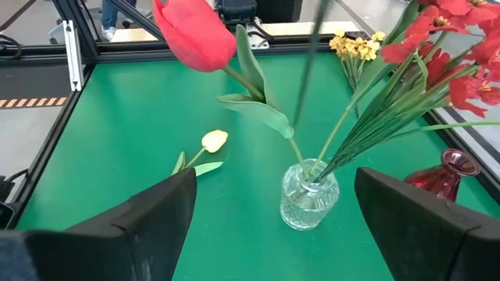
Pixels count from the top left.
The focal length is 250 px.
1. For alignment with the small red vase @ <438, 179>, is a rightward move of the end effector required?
Yes
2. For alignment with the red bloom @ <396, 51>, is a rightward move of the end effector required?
Yes
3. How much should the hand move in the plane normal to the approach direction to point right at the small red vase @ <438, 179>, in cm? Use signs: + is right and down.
24.7, 11.4
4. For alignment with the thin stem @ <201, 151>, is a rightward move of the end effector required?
No
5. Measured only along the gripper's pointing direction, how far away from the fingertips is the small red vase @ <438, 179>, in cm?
20.2
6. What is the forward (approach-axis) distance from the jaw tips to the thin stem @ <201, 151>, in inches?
12.5
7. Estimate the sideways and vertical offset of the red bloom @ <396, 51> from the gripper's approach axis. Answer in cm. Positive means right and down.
9.0, -5.2
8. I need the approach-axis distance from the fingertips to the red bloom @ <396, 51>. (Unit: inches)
3.3
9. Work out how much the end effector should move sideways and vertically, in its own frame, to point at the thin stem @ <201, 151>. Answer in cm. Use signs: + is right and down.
-9.4, 12.2
